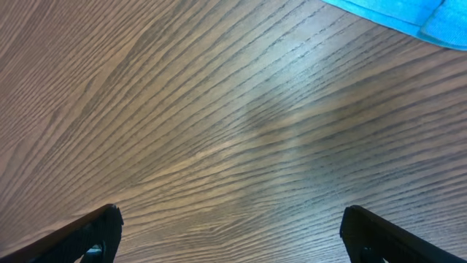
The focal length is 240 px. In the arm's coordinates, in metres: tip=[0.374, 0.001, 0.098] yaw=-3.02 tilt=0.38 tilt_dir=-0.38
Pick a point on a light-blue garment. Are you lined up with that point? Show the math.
Light-blue garment: pixel (430, 19)
Where the gripper would land: (275, 142)
Gap right in the picture ≈ 0.085 m
Gap up in the picture ≈ 0.086 m
Picture right, in the arm's axes = (cos(yaw), sin(yaw)) = (cos(-3.02), sin(-3.02)) = (-0.993, -0.121)
Picture up, in the arm's axes = (-sin(yaw), cos(yaw)) = (0.121, -0.993)
Move = gap right × picture right + gap up × picture up = 0.085 × (-0.993, -0.121) + 0.086 × (0.121, -0.993) = (-0.074, -0.096) m
Goal = tip + move = (0.374, 0.001) + (-0.074, -0.096) = (0.300, -0.095) m
Distance to move = √((-0.074)² + (-0.096)²) = 0.121 m
Lined up (within 0.02 m)? 0.121 ≥ 0.02, so no
